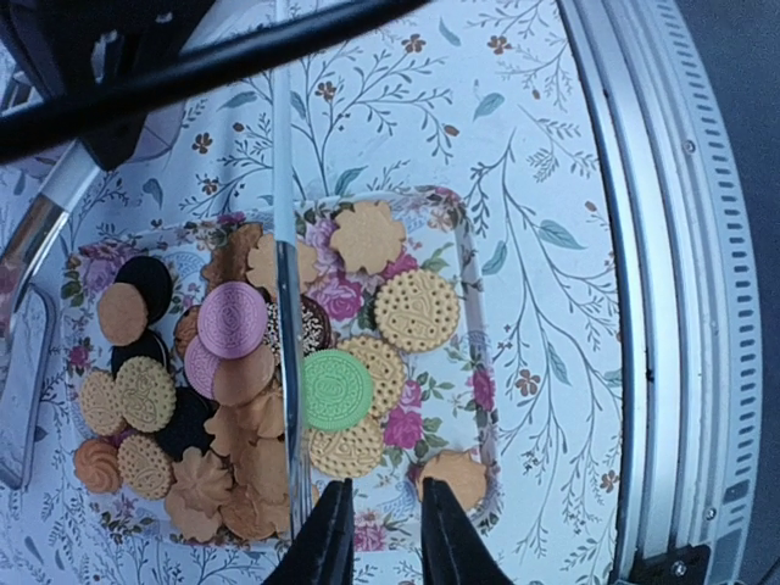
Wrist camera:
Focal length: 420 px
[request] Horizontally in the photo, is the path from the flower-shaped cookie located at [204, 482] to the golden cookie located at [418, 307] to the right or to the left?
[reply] right
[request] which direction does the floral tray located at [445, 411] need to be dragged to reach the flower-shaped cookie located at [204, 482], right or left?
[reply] left
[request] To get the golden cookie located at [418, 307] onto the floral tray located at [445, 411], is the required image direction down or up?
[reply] down
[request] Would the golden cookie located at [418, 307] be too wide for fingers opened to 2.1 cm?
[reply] yep
